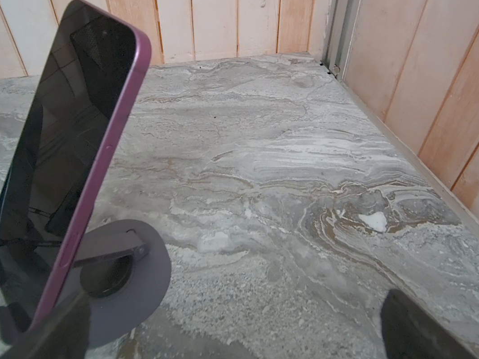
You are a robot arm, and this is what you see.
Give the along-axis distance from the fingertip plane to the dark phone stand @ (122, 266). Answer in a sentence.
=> In the gripper's forward direction, the gap from the tips to the dark phone stand @ (122, 266) measures 8.9 centimeters.
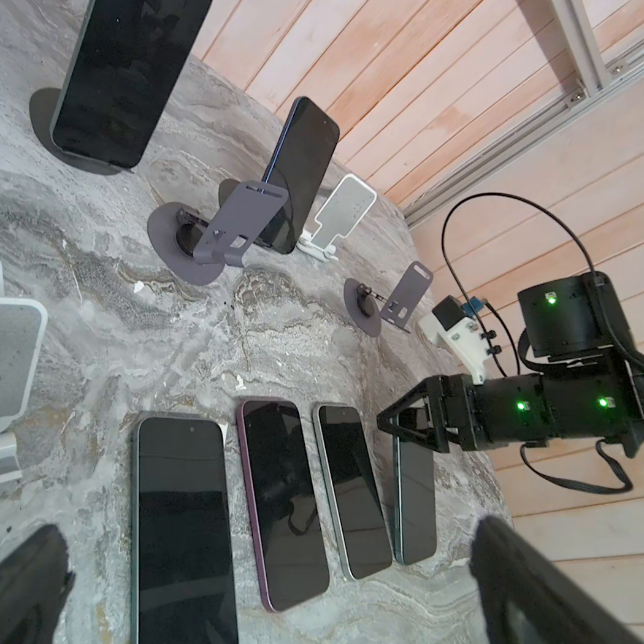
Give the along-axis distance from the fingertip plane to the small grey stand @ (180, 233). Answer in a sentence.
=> In the gripper's forward direction, the gap from the tips to the small grey stand @ (180, 233) measures 32.0 centimeters.
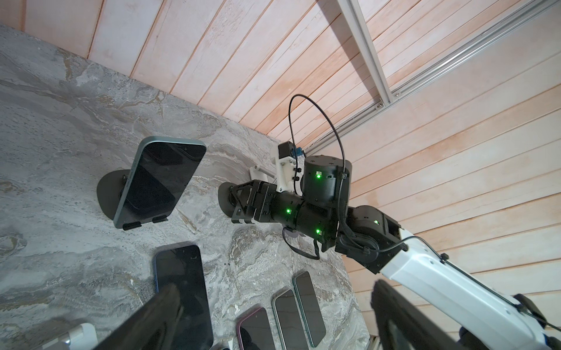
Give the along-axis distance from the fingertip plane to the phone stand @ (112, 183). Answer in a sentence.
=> In the gripper's forward direction, the gap from the tips to the phone stand @ (112, 183) measures 20.0 centimeters.
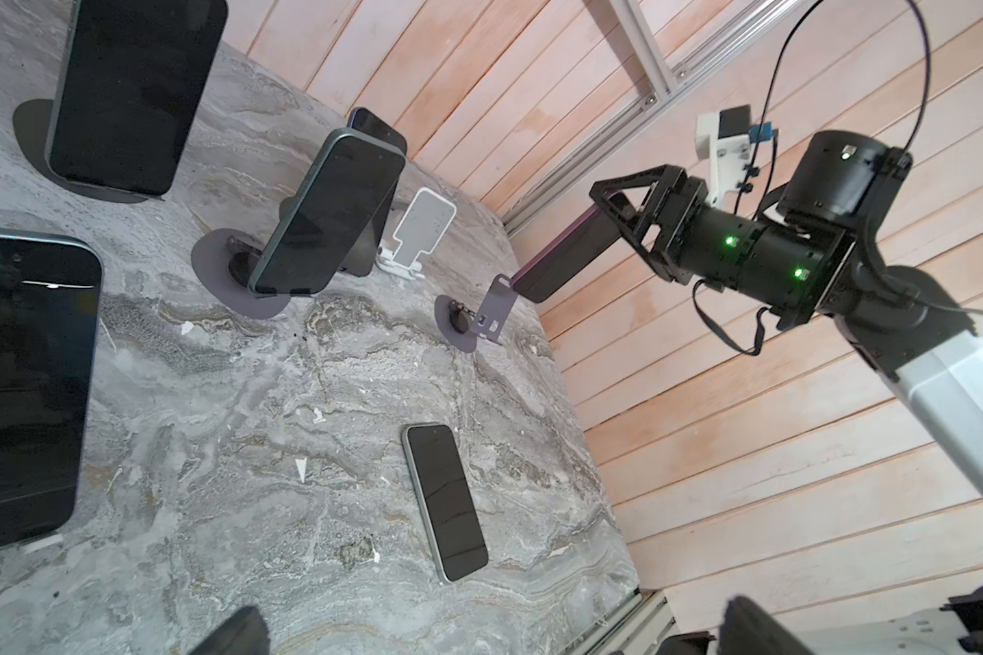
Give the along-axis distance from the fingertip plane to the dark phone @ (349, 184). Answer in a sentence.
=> In the gripper's forward direction, the gap from the tips to the dark phone @ (349, 184) measures 29.9 centimeters.
